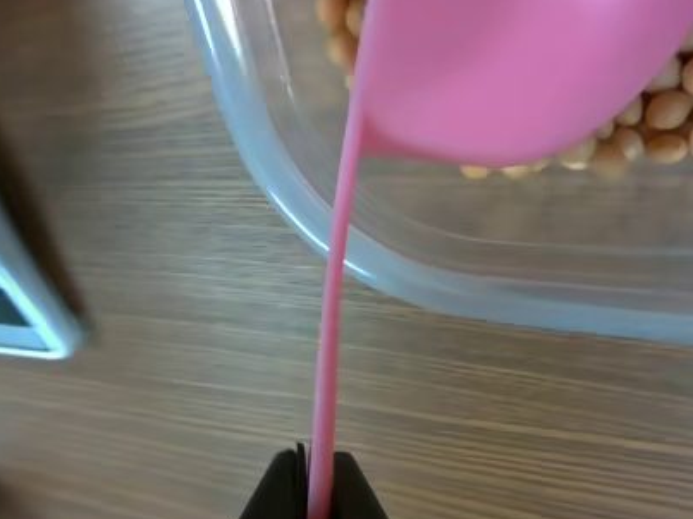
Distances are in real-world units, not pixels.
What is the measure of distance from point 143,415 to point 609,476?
0.704 ft

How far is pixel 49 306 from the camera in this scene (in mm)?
239

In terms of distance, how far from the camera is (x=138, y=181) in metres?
0.198

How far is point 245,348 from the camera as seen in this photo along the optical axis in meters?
0.227

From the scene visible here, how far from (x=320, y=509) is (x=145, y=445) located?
0.260 meters

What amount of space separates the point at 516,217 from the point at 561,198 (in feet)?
0.041

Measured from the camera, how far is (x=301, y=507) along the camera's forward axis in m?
0.075

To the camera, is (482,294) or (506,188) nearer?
(482,294)

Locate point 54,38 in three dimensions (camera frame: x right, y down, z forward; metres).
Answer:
(-0.095, -0.072, 0.177)

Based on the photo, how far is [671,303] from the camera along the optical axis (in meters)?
0.084

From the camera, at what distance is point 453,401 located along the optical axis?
0.669 feet

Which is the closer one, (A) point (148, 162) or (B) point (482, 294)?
(B) point (482, 294)

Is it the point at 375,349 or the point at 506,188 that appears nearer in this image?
the point at 506,188

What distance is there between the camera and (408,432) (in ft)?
0.725

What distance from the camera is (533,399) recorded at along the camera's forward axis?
0.192m

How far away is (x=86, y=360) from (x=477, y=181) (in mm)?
216

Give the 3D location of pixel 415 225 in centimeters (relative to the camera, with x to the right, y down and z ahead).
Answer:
(2.0, -1.0, 16.7)

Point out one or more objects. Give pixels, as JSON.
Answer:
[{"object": "clear tub", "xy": [545, 284]}]
